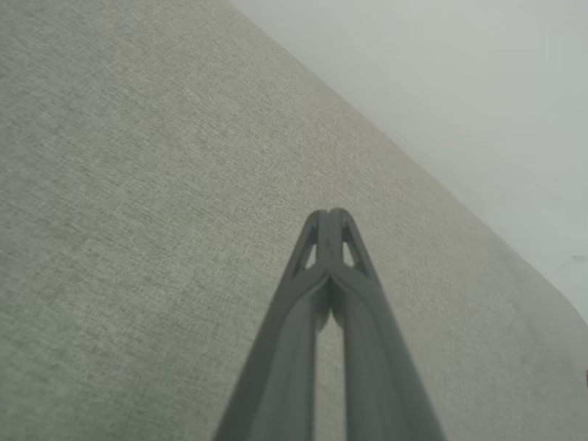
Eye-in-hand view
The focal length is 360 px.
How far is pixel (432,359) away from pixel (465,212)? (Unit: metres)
0.268 metres.
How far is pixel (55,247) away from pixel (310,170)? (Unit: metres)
0.175 metres.
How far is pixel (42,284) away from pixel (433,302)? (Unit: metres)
0.260 metres.
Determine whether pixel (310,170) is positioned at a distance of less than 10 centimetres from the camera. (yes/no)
No.
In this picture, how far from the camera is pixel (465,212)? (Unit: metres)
0.463 metres.
